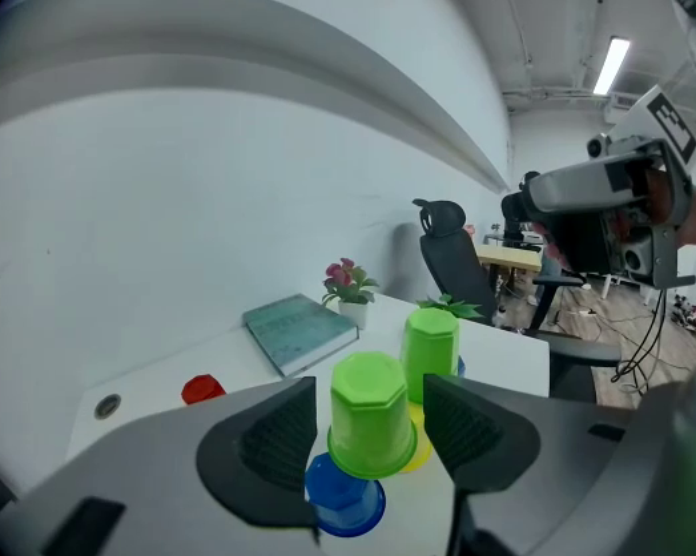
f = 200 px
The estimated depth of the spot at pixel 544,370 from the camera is 0.23 metres.
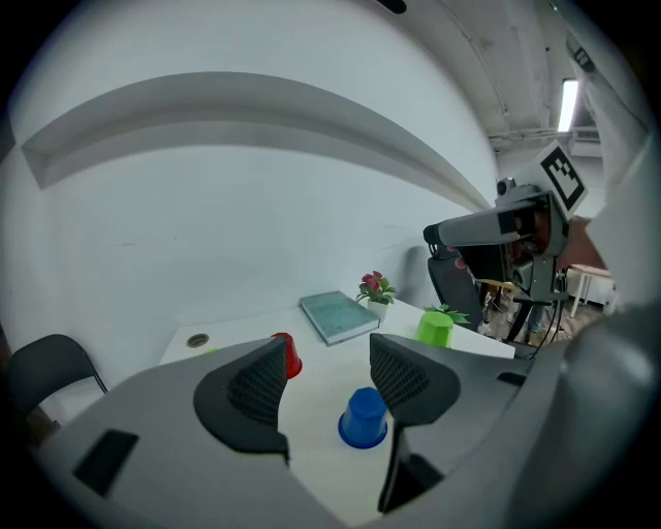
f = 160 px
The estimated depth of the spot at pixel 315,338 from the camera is 0.39 metres.
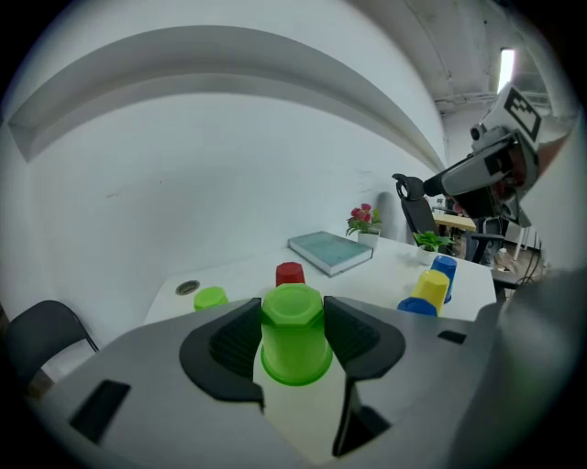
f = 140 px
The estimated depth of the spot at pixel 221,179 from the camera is 0.37 metres.
